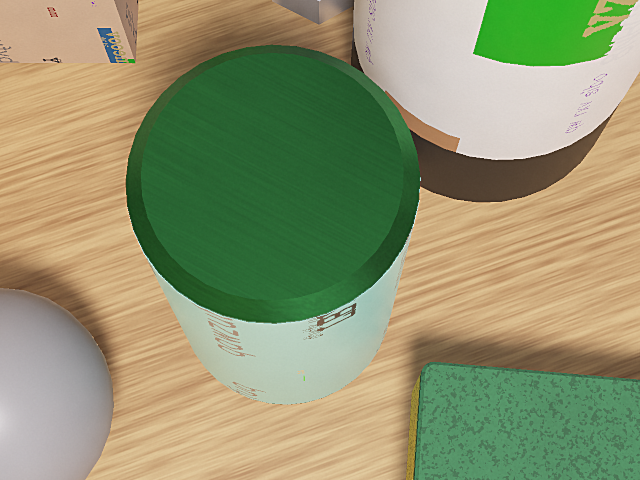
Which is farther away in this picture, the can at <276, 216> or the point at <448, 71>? The point at <448, 71>.
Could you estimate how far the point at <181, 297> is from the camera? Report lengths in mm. About 261 mm.
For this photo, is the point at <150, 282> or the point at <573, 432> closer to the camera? The point at <573, 432>.
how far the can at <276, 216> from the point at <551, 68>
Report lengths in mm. About 82 mm.
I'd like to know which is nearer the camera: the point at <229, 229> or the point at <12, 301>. The point at <229, 229>.
